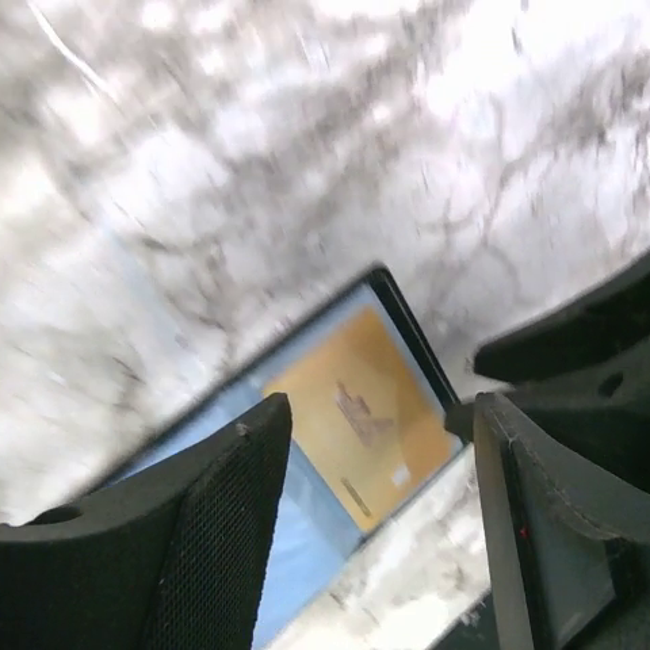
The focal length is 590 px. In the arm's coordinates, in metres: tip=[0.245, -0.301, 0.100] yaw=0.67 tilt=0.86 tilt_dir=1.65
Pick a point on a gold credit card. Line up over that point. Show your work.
Gold credit card: at (370, 436)
Where the gripper would land: (259, 343)
Gap right in the picture ~ 0.041 m
Gap up in the picture ~ -0.043 m
Picture right, in the arm's axes = (cos(yaw), sin(yaw)) = (cos(0.67), sin(0.67)) = (0.784, 0.621)
Picture up, in the arm's axes = (-sin(yaw), cos(yaw)) = (-0.621, 0.784)
Move = gap right * picture right + gap up * picture up = 0.041 * (0.784, 0.621) + (-0.043) * (-0.621, 0.784) = (0.059, -0.008) m
Goal = tip + move = (0.245, -0.301) + (0.059, -0.008) = (0.304, -0.309) m
Length of the move = sqrt(0.059**2 + (-0.008)**2) = 0.060 m
Lined up before the move (within 0.02 m)? 0.060 >= 0.02, so no
